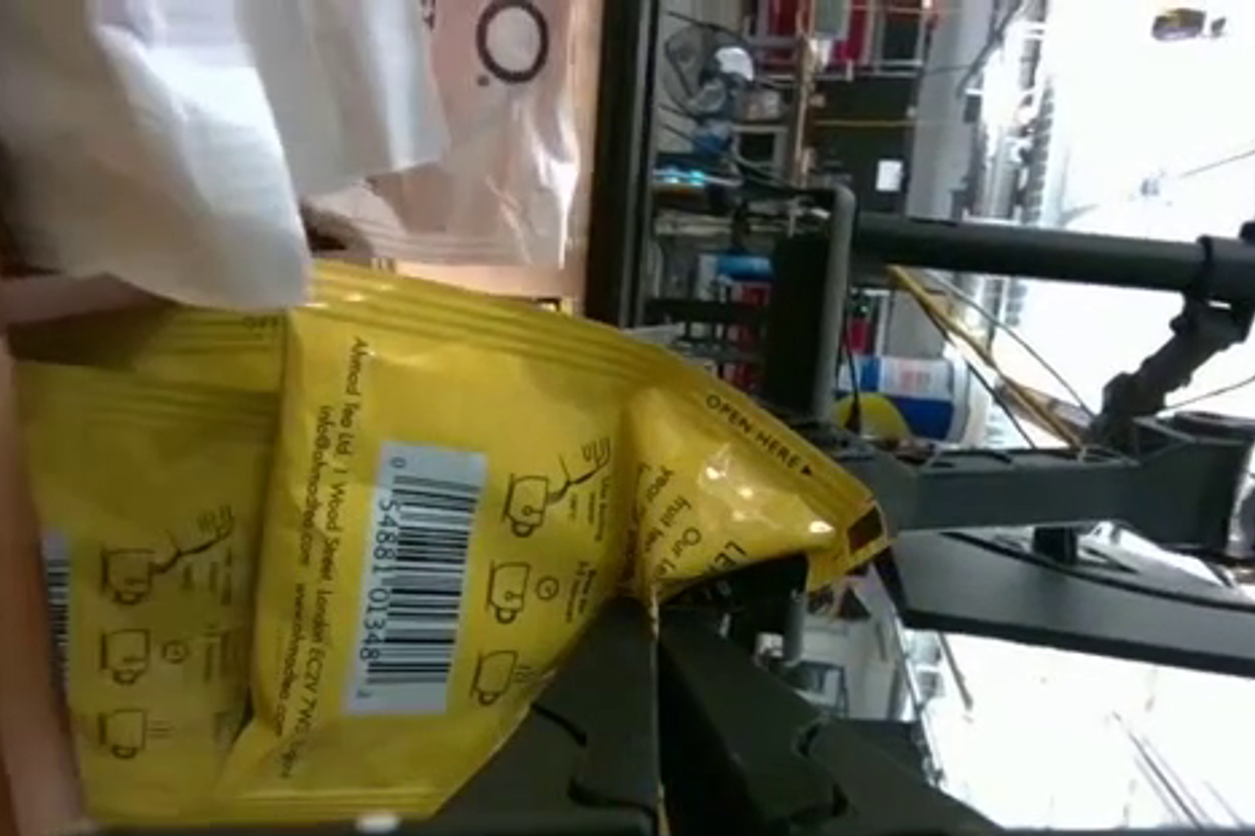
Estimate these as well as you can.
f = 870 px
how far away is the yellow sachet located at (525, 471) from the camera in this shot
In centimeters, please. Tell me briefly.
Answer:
It's about 9.4 cm away.
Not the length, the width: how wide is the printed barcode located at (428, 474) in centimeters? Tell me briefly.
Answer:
The printed barcode located at (428, 474): about 1.0 cm.
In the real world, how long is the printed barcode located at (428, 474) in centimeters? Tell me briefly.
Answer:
I'd put the printed barcode located at (428, 474) at 3.1 cm.
